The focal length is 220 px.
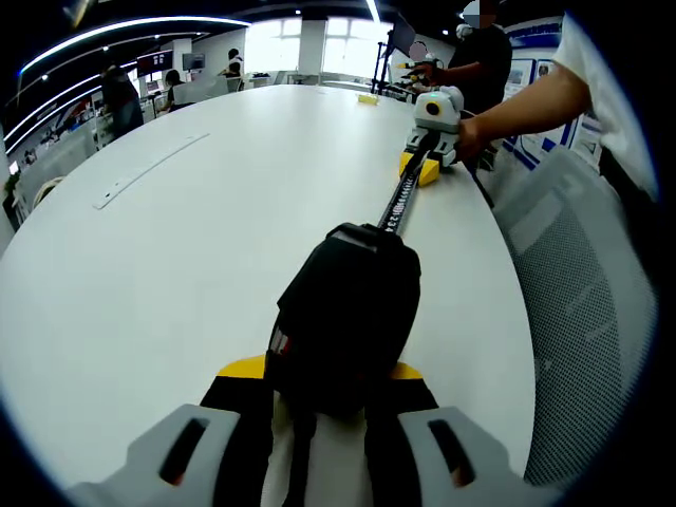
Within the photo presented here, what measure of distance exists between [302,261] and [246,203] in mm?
101

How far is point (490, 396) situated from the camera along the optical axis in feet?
0.356

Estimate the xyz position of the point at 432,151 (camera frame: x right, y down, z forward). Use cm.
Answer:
(16.2, -16.7, 29.4)

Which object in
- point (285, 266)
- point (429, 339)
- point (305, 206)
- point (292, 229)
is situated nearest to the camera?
point (429, 339)

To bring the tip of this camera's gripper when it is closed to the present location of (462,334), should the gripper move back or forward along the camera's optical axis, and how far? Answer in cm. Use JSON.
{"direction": "forward", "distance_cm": 2.9}

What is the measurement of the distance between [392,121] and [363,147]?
1.209 feet

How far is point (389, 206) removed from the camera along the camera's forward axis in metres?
0.235

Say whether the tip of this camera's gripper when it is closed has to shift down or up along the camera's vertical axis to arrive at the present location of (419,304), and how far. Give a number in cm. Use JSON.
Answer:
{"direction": "up", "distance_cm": 2.2}

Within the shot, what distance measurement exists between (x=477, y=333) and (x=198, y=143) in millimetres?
532

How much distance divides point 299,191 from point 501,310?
9.82 inches

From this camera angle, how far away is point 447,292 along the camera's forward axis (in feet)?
0.565

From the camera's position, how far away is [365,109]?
2.390ft

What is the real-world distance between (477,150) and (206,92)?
173.8 cm

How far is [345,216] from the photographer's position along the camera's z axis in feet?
0.735

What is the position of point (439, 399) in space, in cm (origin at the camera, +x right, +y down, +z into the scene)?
(7.2, 9.2, 11.1)

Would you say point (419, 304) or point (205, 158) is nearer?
point (419, 304)

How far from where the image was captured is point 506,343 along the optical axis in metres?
0.139

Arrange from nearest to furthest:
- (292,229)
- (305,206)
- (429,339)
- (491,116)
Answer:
(429,339), (292,229), (305,206), (491,116)

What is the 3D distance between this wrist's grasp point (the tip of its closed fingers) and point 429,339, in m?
0.073

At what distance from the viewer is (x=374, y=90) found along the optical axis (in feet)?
6.701

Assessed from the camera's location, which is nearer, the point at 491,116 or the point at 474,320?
the point at 474,320

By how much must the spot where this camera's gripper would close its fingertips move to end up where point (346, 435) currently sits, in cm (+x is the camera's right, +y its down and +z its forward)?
(0.6, 4.1, -2.0)

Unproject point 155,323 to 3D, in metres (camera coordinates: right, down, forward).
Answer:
(-0.126, 0.048, 0.121)

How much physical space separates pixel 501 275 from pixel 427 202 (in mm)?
134

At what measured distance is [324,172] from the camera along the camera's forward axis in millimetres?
285

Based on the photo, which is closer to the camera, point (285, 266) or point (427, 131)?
point (285, 266)

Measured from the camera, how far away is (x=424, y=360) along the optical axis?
0.427 ft
